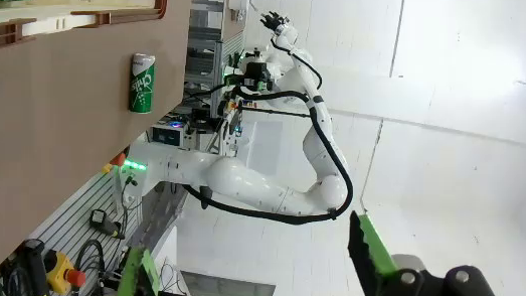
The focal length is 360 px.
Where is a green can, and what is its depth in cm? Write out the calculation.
Position in the image: (142, 82)
Opposite edges: (140, 113), (143, 55)
Size in the image = sqrt((143 - 140)^2 + (113 - 55)^2) = 58 px
Actual size ≈ 13.3 cm
Depth = focal length * actual size / size in the image = 360 * 13.3 / 58 = 82.6 cm
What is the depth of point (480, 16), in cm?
355.6
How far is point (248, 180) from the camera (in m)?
1.065
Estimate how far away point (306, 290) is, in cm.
342.0
